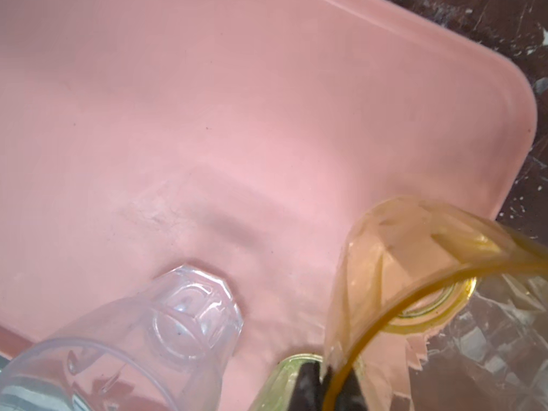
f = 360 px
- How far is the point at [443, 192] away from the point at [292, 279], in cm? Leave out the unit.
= 10
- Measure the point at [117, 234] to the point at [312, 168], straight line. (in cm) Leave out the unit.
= 13
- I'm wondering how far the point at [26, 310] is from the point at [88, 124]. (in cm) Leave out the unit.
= 12
